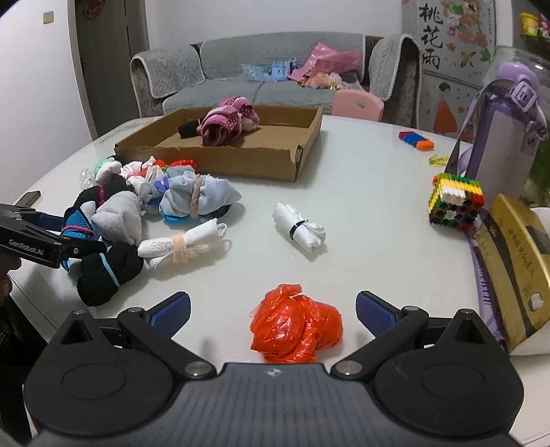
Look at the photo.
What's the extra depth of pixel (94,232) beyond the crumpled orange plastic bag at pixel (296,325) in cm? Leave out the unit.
8.0
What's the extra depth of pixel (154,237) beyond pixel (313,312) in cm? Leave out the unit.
11.2
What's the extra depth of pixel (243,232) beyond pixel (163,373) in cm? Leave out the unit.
20.3
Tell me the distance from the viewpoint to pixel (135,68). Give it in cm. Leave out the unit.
113.6
